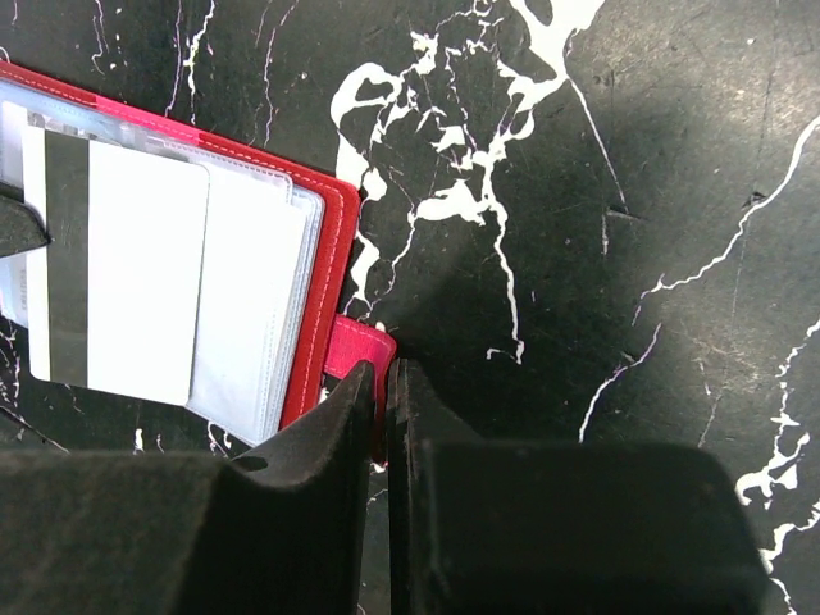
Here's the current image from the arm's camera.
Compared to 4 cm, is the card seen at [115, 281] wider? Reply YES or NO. YES
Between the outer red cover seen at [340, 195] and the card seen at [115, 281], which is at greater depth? card
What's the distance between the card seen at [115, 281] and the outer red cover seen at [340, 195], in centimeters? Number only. 8.5
